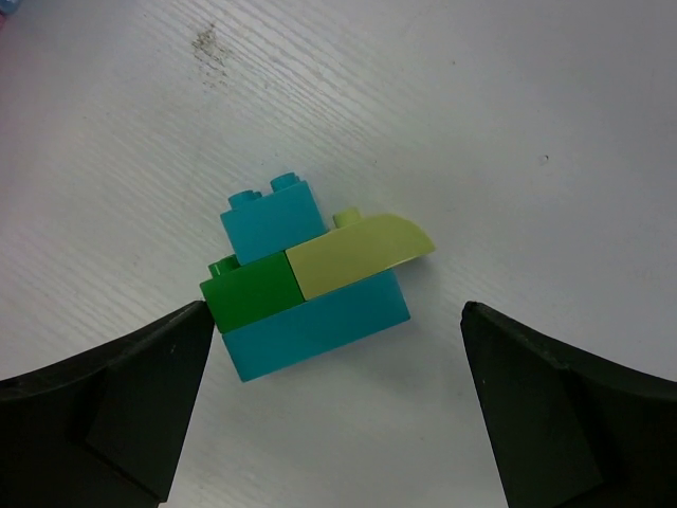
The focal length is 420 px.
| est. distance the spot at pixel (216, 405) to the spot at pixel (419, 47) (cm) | 17 |
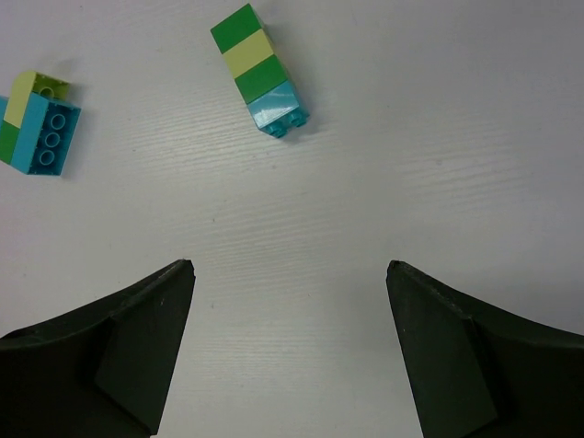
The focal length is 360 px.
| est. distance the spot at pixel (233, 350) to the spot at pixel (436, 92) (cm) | 24 |
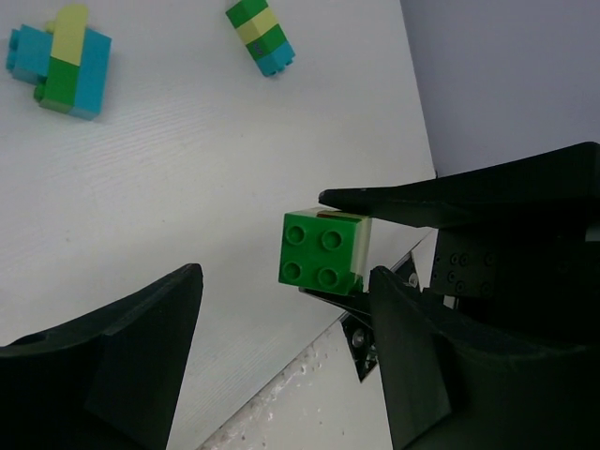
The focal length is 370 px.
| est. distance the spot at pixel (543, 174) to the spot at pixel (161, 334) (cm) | 15 |
